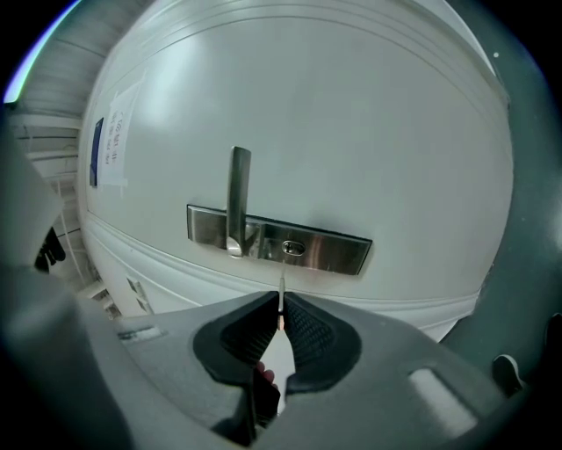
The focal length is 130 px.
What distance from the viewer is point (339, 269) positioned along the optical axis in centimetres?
20.2

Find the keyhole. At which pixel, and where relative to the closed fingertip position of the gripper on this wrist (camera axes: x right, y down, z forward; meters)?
(292, 248), offset (0.024, -0.018, 0.090)

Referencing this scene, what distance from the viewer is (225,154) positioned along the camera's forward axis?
0.176 meters

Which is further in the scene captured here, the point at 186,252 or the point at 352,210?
the point at 186,252

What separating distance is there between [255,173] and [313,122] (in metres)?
0.107

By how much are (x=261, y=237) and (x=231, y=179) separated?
98 mm

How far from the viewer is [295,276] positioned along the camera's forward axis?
0.221m

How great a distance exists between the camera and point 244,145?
0.555 ft

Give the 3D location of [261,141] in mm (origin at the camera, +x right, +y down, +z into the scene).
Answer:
(-28, -116, 165)

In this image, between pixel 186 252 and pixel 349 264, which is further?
pixel 186 252

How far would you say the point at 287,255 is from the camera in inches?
7.93

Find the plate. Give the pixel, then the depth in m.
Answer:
(338, 254), 0.193 m

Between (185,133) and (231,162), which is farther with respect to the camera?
(185,133)

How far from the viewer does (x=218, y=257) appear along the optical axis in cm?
22.9

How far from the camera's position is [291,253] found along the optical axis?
200mm

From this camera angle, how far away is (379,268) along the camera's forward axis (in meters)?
0.199

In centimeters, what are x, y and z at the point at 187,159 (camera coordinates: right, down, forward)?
(-15.8, -11.0, 18.3)

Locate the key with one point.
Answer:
[281,295]

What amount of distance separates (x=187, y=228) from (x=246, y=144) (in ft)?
0.595

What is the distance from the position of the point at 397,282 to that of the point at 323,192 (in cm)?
23.7
